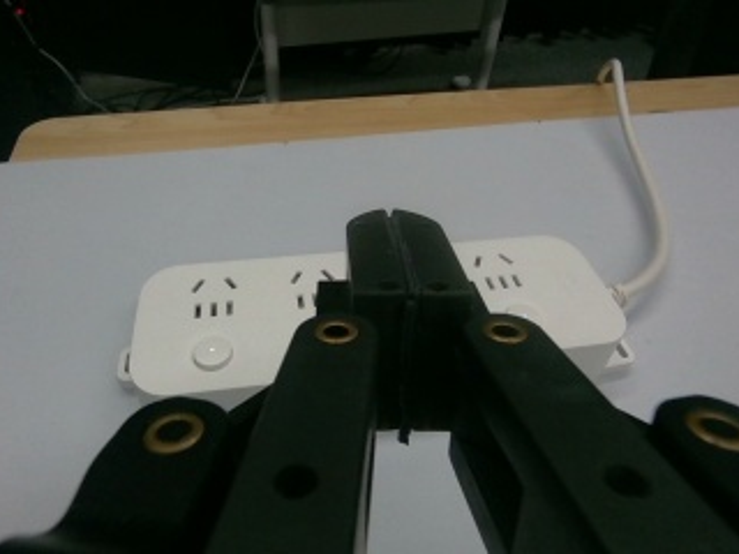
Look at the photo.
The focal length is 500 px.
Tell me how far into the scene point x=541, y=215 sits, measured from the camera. About 32.2 centimeters.
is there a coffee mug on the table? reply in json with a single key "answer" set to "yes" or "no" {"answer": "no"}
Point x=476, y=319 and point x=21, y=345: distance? About 22.8 centimeters.
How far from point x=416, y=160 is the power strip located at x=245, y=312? About 20.3 centimeters.
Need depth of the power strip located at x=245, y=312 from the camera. About 20.3 centimeters.
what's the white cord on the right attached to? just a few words the end of the power strip
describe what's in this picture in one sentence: a black robot gripper with its fingers closed is in front of a white power strip lying on a pale tabletop with a wooden edge.
